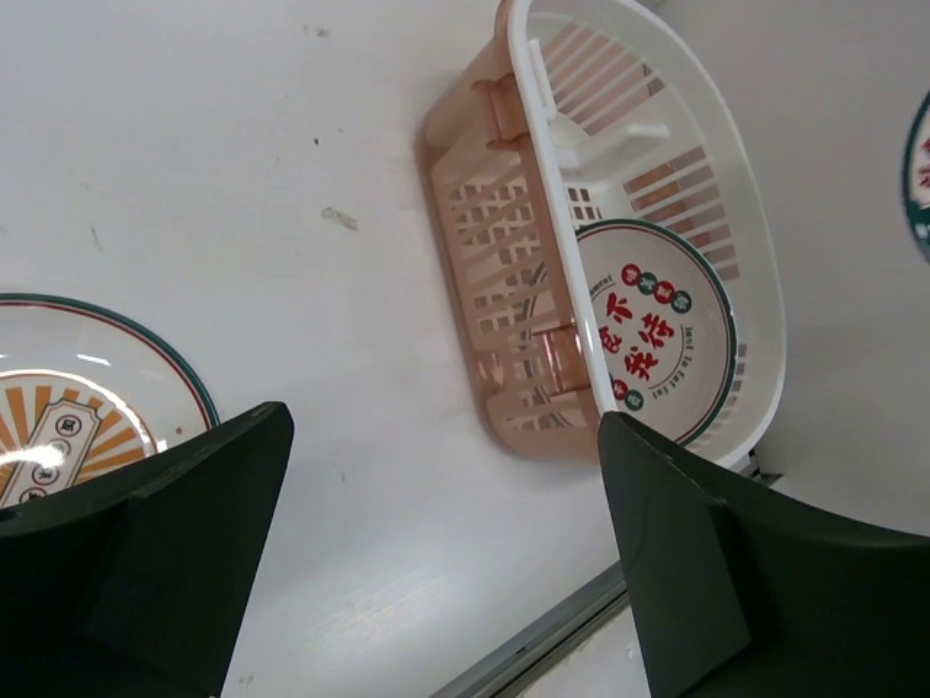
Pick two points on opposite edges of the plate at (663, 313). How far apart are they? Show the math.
Real span ≈ 17.3 cm
Edges: (642, 222), (692, 439)
Span in the image = √((692 − 642)² + (439 − 222)²) = 223 px
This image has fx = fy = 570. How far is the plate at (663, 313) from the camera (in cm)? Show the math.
Depth = focal length × real span ÷ span in the image = 570 × 17.3 ÷ 223 = 44.2 cm
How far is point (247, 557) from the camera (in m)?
0.12
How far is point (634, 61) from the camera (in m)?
0.55
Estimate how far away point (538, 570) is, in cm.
52.8
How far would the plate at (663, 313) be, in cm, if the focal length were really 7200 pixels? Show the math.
Depth = focal length × real span ÷ span in the image = 7200 × 17.3 ÷ 223 = 558.6 cm
